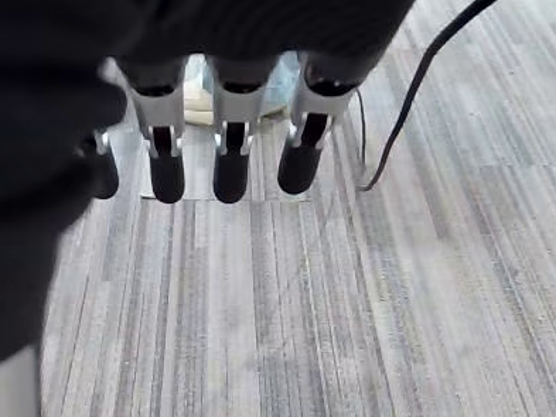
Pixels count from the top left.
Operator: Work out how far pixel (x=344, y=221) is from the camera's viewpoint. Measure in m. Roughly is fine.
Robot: 0.78 m
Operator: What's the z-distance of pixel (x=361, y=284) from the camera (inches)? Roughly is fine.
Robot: 28 in
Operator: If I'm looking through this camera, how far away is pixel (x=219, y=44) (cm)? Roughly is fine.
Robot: 9 cm
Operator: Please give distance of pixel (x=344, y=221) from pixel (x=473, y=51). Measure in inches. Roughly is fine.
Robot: 22 in
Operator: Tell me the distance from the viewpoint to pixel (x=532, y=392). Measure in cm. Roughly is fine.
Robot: 60 cm
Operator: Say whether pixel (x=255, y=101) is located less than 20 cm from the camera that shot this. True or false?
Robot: true
